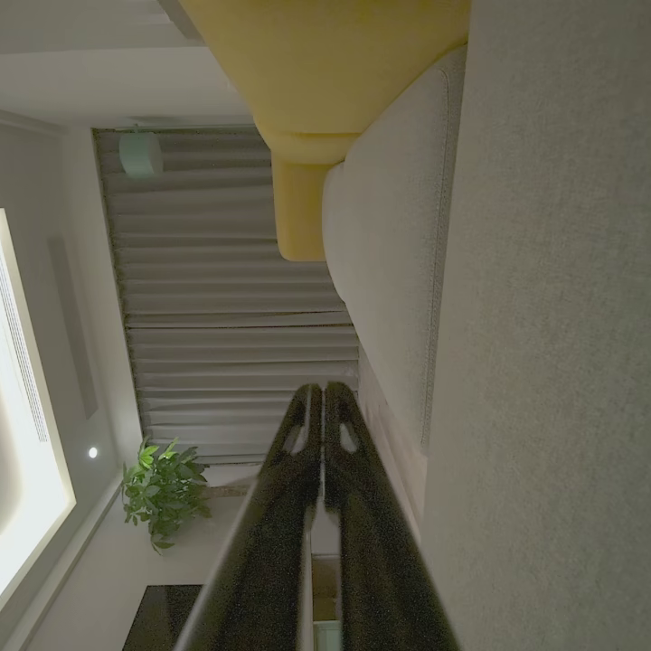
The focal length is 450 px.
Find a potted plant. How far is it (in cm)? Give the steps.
Pixel: (164, 493)
Opposite edges: (123, 498), (205, 490)
Size in pixels = √((205 − 123)² + (498 − 490)²) = 82 px
Physical size ≈ 63.0 cm
Distance = focal length × physical size ÷ size in pixels = 450 × 63.0 ÷ 82 = 345.7 cm
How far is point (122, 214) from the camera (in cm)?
354.3
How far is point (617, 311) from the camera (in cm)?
16.4
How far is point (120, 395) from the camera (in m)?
4.030
